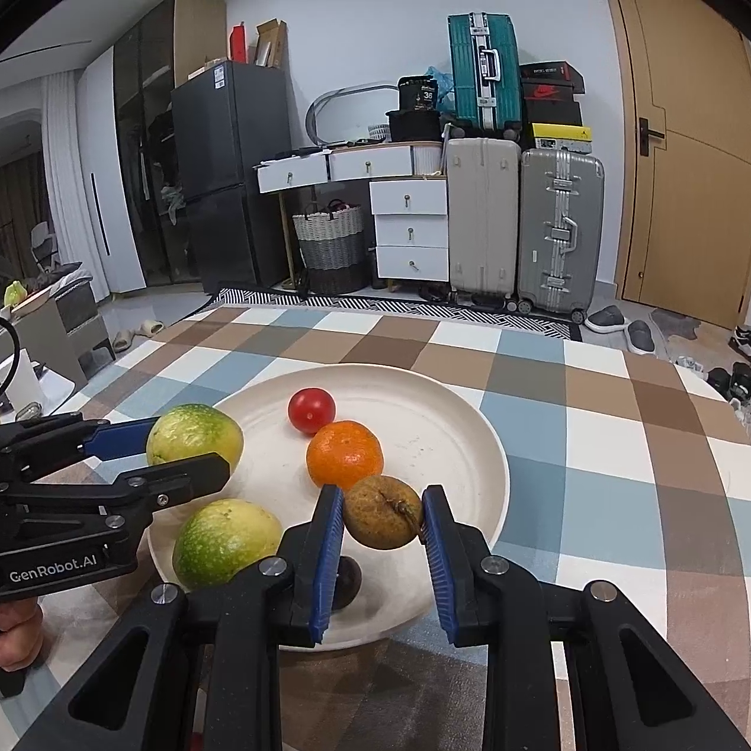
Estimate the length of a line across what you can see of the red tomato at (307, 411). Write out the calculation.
True size ≈ 3.0 cm
Edges: (292, 423), (330, 395)
Size in the image = √((330 − 292)² + (423 − 395)²) = 47 px
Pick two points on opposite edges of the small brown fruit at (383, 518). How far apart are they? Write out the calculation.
True size ≈ 2.4 cm
Edges: (383, 475), (383, 549)
Size in the image = 549 − 475 = 74 px
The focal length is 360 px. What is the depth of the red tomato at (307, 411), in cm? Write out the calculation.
Depth = focal length × true size / size in the image = 360 × 3.0 / 47 = 23.0 cm
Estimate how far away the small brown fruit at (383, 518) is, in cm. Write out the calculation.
Depth = focal length × true size / size in the image = 360 × 2.4 / 74 = 11.7 cm
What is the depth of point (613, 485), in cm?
18.6
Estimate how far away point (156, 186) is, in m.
1.788
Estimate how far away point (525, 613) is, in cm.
6.3
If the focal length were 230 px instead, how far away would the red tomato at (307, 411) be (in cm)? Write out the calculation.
Depth = focal length × true size / size in the image = 230 × 3.0 / 47 = 14.7 cm
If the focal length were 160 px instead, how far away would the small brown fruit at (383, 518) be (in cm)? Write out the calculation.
Depth = focal length × true size / size in the image = 160 × 2.4 / 74 = 5.2 cm
